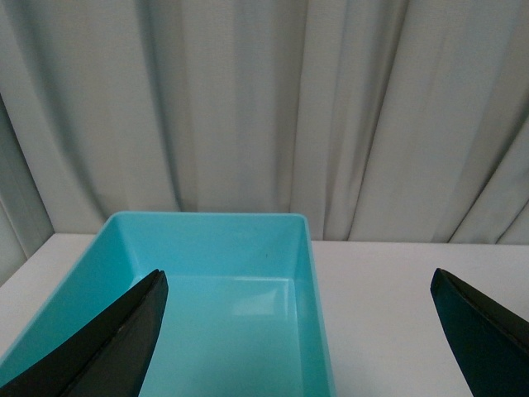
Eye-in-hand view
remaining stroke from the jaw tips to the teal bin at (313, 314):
12.5 centimetres
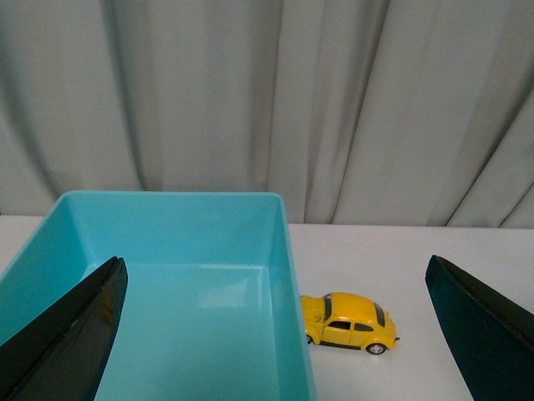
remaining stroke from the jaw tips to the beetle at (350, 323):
15.4 centimetres
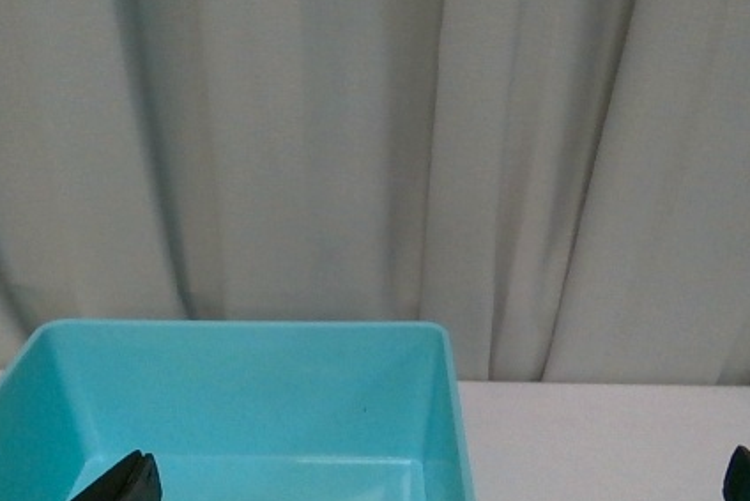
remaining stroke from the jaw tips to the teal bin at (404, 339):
27.7 centimetres
